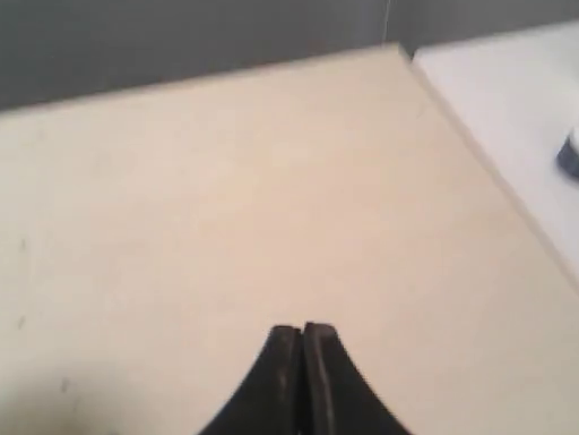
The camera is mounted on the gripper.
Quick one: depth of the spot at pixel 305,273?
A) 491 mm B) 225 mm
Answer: A
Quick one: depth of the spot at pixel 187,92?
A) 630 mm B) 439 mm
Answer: A
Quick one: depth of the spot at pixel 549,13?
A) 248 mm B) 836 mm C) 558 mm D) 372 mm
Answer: B
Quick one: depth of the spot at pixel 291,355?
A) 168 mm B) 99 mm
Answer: B
